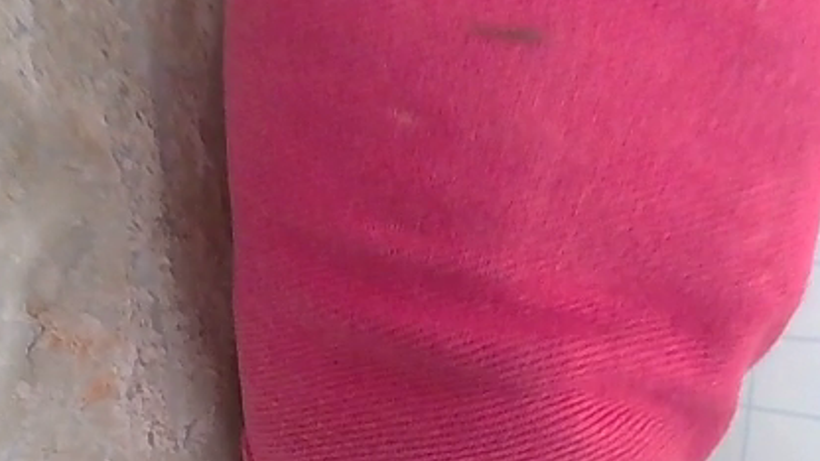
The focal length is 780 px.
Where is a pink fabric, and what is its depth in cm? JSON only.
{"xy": [545, 60], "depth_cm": 10.6}
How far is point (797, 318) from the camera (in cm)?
72.1
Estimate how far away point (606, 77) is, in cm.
10.6
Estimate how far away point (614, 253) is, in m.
0.11
